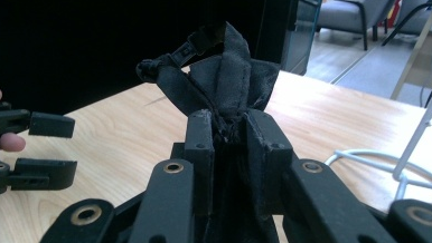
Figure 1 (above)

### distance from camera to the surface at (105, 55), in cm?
105.1

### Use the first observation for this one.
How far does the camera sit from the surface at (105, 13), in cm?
98.6

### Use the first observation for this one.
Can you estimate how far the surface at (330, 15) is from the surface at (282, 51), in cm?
177.9

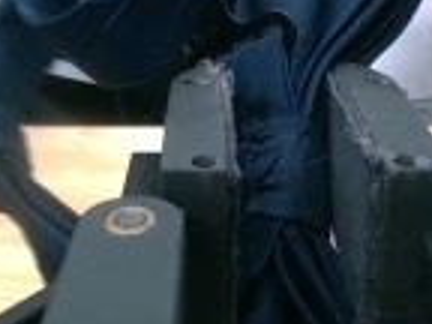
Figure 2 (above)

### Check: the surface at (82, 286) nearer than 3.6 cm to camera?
No.

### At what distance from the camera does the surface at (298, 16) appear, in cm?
11.3

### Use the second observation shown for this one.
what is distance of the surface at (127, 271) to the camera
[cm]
6.4

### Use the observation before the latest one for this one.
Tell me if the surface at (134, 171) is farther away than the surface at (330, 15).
No.

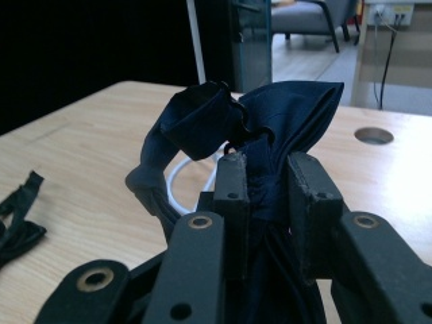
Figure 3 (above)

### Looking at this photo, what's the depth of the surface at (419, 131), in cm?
37.3

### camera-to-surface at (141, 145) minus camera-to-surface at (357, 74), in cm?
-92.1

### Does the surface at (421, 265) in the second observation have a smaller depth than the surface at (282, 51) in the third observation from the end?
Yes.

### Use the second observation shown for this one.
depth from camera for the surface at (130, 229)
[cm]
7.1

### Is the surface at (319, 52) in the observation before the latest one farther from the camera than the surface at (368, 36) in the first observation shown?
No.

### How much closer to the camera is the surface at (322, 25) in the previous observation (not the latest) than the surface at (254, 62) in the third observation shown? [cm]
162.6

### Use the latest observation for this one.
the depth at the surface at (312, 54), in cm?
293.2

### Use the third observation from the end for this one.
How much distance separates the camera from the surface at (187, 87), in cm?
11.8

